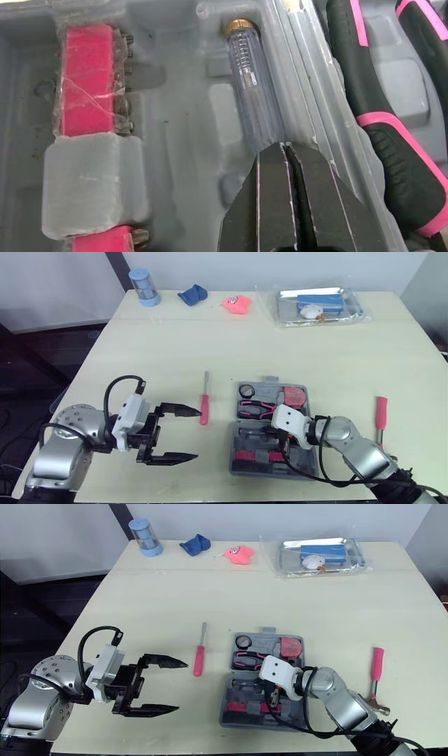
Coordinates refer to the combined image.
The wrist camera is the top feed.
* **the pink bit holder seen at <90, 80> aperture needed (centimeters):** 1.8
